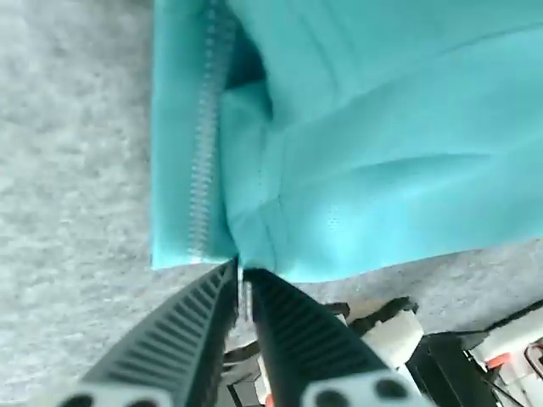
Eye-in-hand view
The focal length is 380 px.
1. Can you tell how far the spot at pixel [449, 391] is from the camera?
280 millimeters.
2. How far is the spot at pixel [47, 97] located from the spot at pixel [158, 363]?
61 millimeters.
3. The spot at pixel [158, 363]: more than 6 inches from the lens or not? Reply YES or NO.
NO.
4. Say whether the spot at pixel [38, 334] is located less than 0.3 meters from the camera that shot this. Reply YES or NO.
YES.
